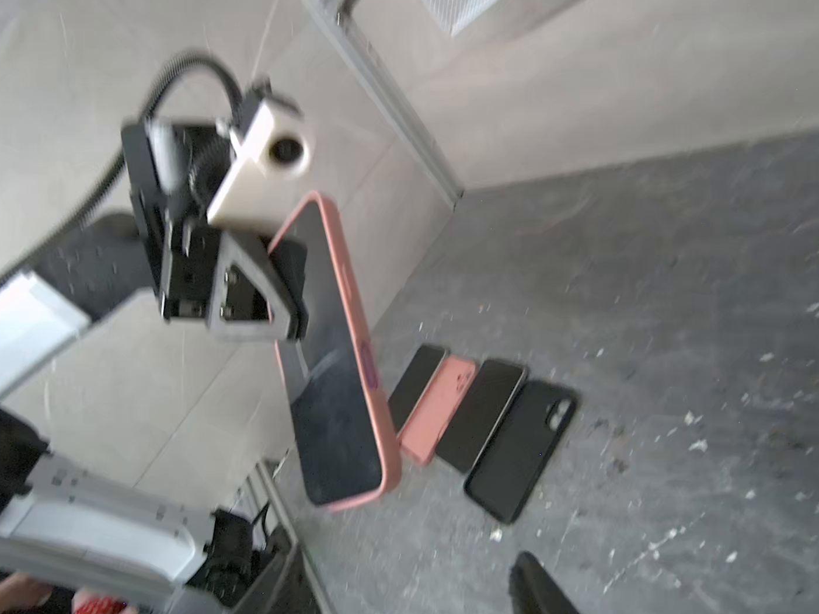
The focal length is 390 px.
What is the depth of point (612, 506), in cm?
34.7
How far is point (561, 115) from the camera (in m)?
0.616
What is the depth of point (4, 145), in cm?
56.4
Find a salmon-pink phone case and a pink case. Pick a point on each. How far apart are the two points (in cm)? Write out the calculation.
Salmon-pink phone case: pixel (436, 408), depth ≈ 56.0 cm
Pink case: pixel (331, 218), depth ≈ 20.1 cm
Offset across the image ≈ 16.7 cm
Depth offset = 56.0 - 20.1 = 35.9 cm
Distance = √(offset across the image² + depth offset²) = √(16.7² + 35.9²) = 39.6 cm
